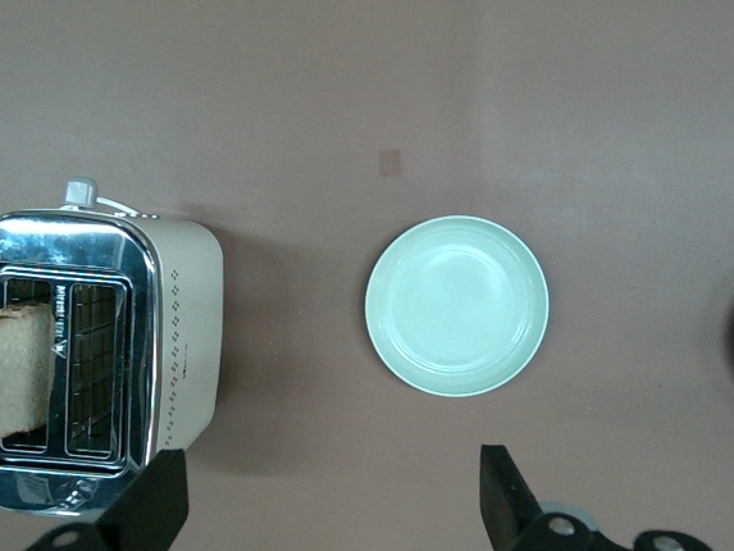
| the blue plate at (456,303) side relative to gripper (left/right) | right |
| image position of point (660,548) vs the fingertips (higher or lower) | lower |
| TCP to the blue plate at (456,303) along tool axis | 39.1 cm |
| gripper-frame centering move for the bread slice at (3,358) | left by 26.0 cm, down by 2.0 cm |
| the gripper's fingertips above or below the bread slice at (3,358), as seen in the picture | below |
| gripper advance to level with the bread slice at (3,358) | 19.8 cm |
